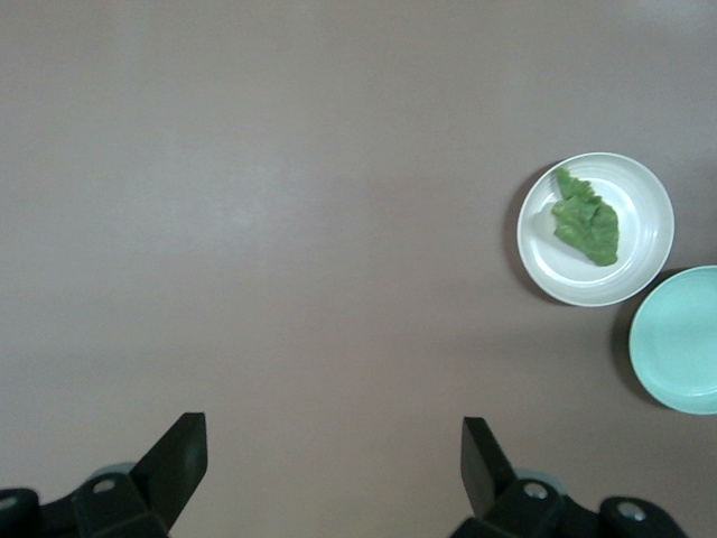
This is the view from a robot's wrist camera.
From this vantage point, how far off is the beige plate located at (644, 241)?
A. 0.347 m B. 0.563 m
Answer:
B. 0.563 m
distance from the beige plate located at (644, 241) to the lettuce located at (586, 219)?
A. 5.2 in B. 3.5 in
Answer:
B. 3.5 in
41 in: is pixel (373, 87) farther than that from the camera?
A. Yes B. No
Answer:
B. No
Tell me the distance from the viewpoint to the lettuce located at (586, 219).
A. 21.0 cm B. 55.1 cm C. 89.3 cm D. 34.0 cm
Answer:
B. 55.1 cm
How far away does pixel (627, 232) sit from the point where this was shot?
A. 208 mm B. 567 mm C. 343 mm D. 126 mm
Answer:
B. 567 mm
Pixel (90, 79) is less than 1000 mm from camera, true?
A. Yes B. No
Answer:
A. Yes
